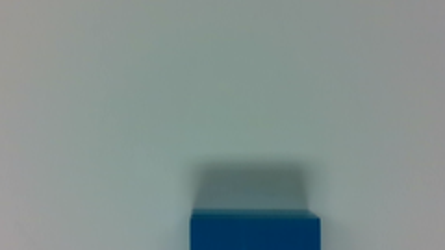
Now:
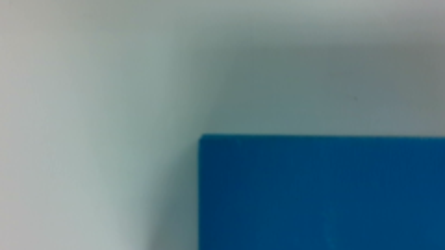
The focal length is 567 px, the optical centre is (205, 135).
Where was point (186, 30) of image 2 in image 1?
[194, 163]
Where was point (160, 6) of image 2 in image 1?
[182, 152]
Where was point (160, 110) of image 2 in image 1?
[182, 200]
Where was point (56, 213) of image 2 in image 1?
[134, 247]
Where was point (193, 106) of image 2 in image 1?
[197, 198]
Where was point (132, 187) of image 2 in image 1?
[169, 235]
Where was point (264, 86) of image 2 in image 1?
[230, 189]
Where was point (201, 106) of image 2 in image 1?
[201, 198]
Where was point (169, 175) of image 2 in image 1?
[186, 229]
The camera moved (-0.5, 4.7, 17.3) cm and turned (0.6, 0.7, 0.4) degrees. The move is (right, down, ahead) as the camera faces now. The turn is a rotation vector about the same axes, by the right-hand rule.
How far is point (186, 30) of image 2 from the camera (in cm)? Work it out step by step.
Match in image 1: (194, 163)
Lens distortion: small
Corrected for the turn = (194, 163) rotated by (-0.6, -0.7, -0.4) degrees = (187, 169)
Shift in y = 169 − 30 = 139 px
Pixels from centre = 169 − 135 = 34 px
Depth = (focal length × move down − pixels from centre × move ahead) / shift = (567 × 4.7 − 34 × 17.3) / 139 = (2664.9 − 588.2) / 139 = 2076.7 / 139 = 14.9 cm
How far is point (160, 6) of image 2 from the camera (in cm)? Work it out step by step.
Match in image 1: (182, 152)
Lens distortion: small
Corrected for the turn = (182, 152) rotated by (-0.6, -0.7, -0.4) degrees = (175, 158)
Shift in y = 158 − 6 = 152 px
Pixels from centre = 158 − 135 = 23 px
Depth = (focal length × move down − pixels from centre × move ahead) / shift = (567 × 4.7 − 23 × 17.3) / 152 = (2664.9 − 397.9) / 152 = 2267 / 152 = 14.9 cm
